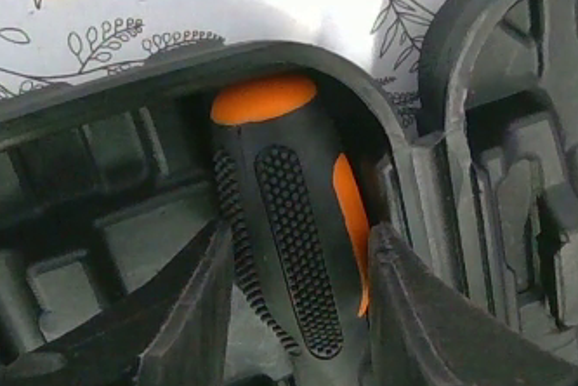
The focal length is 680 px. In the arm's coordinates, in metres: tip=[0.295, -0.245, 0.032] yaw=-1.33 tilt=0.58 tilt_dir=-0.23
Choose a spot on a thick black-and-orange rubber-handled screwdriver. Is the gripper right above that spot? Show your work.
Thick black-and-orange rubber-handled screwdriver: at (289, 195)
Spot straight below the gripper: (297, 238)
Gap right in the picture ≈ -0.003 m
Gap up in the picture ≈ 0.012 m
Picture right, in the arm's axes = (cos(yaw), sin(yaw)) = (cos(-1.33), sin(-1.33)) = (0.238, -0.971)
Picture up, in the arm's axes = (-sin(yaw), cos(yaw)) = (0.971, 0.238)
Move = gap right · picture right + gap up · picture up = -0.003 · (0.238, -0.971) + 0.012 · (0.971, 0.238) = (0.011, 0.006) m
New position = tip + move = (0.295, -0.245) + (0.011, 0.006) = (0.306, -0.239) m
Length of the move = √(0.011² + 0.006²) = 0.013 m
Lined up (within 0.02 m)? 0.013 < 0.02, so yes
